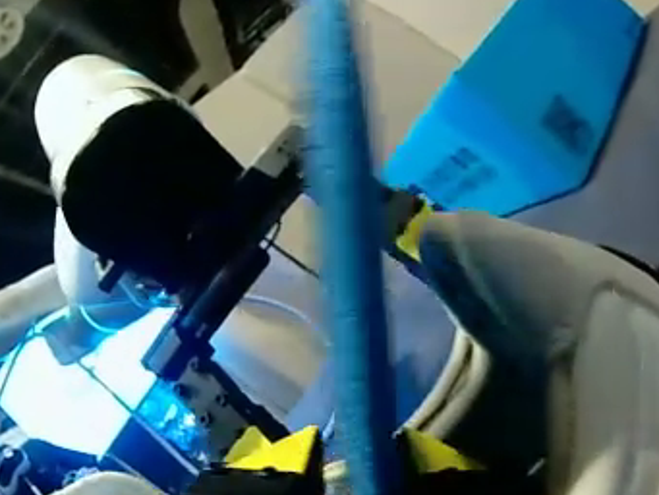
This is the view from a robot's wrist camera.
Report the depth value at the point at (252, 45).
Maybe 502.3 cm.
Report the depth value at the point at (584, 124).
Maybe 29.5 cm.
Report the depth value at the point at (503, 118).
Maybe 29.5 cm.
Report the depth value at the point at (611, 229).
Maybe 21.9 cm.
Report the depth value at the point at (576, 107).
Maybe 29.6 cm.
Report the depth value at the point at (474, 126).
Maybe 32.9 cm.
